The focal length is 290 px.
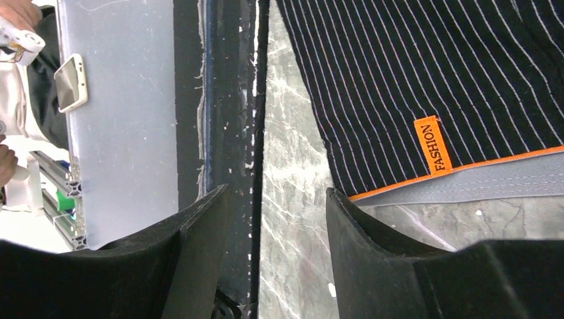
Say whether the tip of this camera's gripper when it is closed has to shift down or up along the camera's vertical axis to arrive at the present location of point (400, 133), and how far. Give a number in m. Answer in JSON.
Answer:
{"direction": "up", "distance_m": 0.032}

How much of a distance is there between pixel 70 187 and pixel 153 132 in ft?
1.223

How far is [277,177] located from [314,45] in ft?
0.325

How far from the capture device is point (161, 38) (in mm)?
302

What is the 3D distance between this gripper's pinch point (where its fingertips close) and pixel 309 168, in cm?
5.9

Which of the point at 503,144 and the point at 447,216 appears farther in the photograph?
the point at 447,216

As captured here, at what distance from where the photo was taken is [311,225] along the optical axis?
0.207 meters

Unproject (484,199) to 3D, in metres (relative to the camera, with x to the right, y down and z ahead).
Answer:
(0.094, 0.020, 0.137)

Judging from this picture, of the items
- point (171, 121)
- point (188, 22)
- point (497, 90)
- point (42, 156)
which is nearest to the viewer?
point (497, 90)

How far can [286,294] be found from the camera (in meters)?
0.232

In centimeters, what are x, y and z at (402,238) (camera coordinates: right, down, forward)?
(3.3, 2.3, 8.3)

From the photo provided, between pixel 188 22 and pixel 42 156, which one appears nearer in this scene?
pixel 188 22

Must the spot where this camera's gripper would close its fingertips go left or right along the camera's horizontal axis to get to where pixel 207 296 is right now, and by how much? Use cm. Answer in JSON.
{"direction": "left", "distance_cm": 2.4}

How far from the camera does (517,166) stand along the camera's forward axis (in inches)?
5.01

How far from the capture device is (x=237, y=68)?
237 millimetres

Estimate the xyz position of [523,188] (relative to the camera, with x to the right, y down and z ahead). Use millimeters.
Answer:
(105, 13, 127)

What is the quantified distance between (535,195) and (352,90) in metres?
0.101

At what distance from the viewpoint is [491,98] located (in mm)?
128

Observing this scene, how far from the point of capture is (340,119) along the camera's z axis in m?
0.179

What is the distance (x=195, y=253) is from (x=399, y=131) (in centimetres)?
11.9

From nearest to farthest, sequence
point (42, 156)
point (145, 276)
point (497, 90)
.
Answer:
point (145, 276), point (497, 90), point (42, 156)

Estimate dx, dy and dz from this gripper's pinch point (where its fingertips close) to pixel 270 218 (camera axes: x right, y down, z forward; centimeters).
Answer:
(-0.8, 3.0, 8.5)

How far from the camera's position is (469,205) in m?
0.141

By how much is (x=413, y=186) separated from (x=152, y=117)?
0.295 metres

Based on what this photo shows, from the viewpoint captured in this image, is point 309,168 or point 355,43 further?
point 309,168

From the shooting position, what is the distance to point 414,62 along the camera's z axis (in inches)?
5.79
